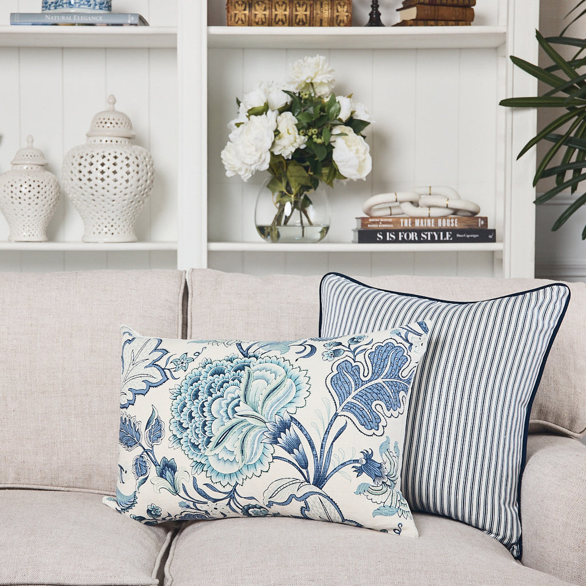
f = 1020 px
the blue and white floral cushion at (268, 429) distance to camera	166.6 cm
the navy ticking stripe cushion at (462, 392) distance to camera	170.5 cm
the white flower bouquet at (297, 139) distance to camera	237.7 cm
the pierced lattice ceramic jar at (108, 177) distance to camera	244.0 cm
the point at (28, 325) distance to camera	187.2 cm
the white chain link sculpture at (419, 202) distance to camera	247.3 cm
